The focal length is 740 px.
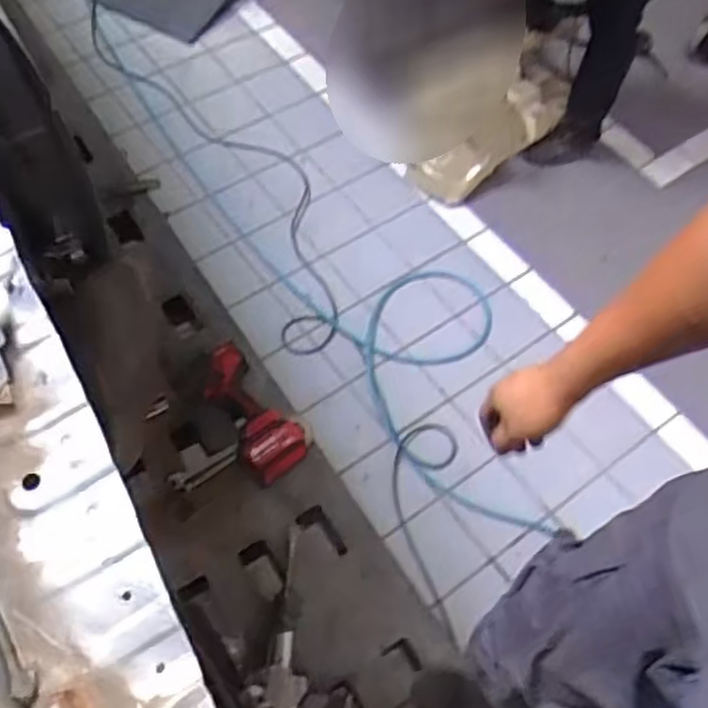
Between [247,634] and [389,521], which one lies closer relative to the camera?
[247,634]

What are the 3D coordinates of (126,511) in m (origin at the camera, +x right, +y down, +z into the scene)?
(-0.118, 0.082, 0.385)

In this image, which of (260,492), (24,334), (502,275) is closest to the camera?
(24,334)

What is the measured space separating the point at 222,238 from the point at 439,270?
0.798 metres

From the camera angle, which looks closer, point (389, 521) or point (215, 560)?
point (215, 560)

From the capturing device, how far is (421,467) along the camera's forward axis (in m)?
2.206

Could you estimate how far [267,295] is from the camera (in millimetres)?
2561

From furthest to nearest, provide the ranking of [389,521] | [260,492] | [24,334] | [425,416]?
[425,416] → [389,521] → [260,492] → [24,334]

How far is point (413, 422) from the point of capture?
228.9 centimetres

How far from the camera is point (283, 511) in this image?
1.475 meters

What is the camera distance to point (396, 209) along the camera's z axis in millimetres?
2852

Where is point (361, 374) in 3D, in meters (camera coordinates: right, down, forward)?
(0.023, 0.065, 2.380)

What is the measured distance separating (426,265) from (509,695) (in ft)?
6.670

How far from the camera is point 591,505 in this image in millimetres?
2167

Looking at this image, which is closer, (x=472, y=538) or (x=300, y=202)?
(x=472, y=538)

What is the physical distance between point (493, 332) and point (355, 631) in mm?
1379

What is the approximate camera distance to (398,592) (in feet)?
4.629

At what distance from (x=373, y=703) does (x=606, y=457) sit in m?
1.246

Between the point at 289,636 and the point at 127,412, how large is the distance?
19.71 inches

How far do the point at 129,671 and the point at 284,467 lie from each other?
113.6 centimetres

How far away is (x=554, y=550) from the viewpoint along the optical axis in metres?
0.798

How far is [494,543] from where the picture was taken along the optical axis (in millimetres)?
2088

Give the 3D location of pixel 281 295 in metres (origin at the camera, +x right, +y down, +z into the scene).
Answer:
(-0.251, -0.203, 2.562)
